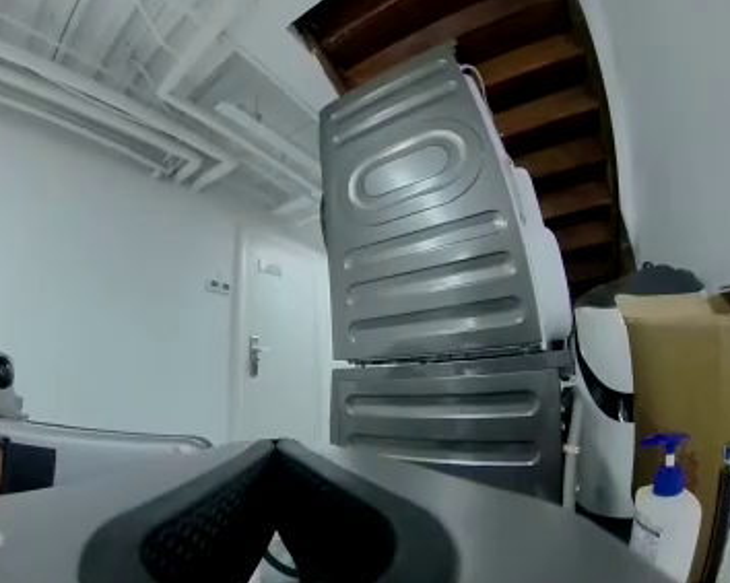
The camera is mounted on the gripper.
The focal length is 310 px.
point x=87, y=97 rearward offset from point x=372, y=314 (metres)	0.342
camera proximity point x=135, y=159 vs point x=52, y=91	point x=52, y=91
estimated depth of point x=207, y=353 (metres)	1.957
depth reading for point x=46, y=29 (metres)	0.780
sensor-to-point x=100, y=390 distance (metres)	1.273
